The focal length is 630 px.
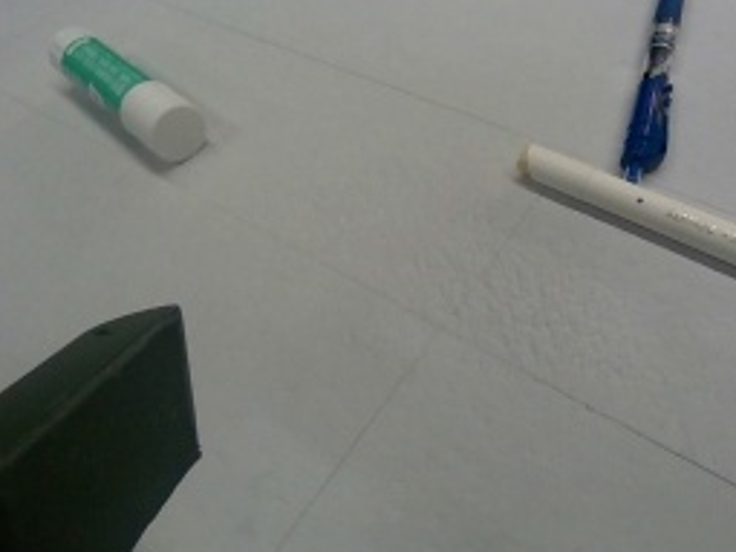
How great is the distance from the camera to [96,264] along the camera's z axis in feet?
0.849

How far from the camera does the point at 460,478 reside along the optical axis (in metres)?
0.182

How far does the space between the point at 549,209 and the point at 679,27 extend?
0.124m

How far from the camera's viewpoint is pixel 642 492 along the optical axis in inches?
6.62

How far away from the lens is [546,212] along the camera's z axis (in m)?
0.230

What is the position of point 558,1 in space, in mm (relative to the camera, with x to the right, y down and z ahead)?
(93, -134, 300)

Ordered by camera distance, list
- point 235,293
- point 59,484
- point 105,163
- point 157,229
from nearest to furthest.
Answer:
point 59,484
point 235,293
point 157,229
point 105,163

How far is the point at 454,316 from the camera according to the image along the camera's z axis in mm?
213

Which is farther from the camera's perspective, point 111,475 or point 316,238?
point 316,238

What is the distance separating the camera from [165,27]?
0.348m

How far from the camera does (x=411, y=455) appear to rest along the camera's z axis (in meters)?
0.189

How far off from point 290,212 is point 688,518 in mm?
176

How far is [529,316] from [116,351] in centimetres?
15.3

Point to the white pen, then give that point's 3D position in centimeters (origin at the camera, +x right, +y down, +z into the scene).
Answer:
(725, 238), at (12.1, -1.3, 20.0)

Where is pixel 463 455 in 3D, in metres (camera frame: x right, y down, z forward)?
(0.029, 0.054, 0.186)

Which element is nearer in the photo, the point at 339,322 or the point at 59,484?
the point at 59,484

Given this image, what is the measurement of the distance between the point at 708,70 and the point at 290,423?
22.3 centimetres

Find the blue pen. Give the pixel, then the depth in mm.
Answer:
(653,70), 250 mm

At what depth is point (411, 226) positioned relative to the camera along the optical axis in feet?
0.782
